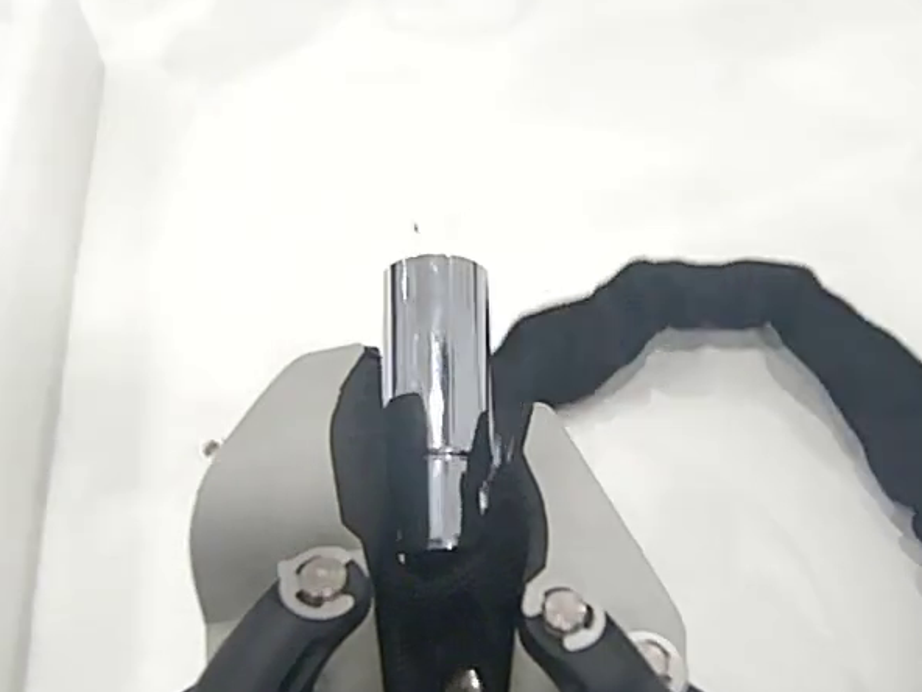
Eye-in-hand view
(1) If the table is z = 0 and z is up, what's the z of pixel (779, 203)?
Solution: around 0.000 metres
